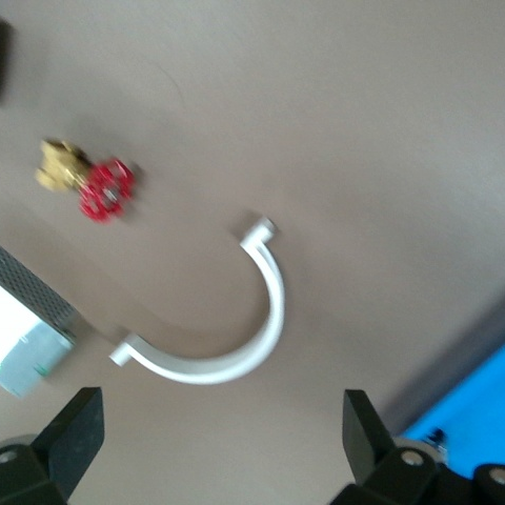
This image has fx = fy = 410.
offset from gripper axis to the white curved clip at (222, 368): left 1.4 centimetres, then down 6.2 centimetres
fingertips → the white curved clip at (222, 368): 22.3 centimetres
